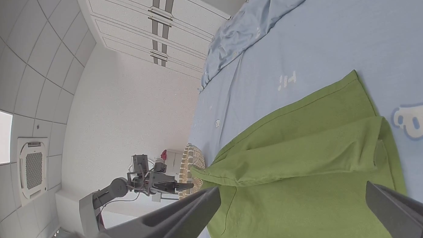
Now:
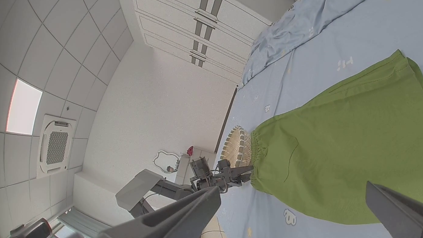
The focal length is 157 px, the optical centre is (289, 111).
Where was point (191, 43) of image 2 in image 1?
[150, 43]
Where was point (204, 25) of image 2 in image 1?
[160, 23]
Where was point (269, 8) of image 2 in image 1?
[227, 1]
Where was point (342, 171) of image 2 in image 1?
[274, 234]
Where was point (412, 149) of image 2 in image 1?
[355, 237]
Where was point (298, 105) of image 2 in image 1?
[240, 128]
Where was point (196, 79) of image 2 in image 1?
[163, 78]
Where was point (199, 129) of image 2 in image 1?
[170, 131]
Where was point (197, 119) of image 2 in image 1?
[167, 121]
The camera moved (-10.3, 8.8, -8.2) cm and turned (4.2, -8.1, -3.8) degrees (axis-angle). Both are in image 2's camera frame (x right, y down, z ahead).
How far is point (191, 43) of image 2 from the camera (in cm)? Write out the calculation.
In image 1: (150, 43)
Lens distortion: too large to triangulate
Depth ≈ 170.8 cm
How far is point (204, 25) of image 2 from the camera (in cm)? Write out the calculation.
In image 1: (160, 23)
Lens distortion: too large to triangulate
Depth ≈ 138.0 cm
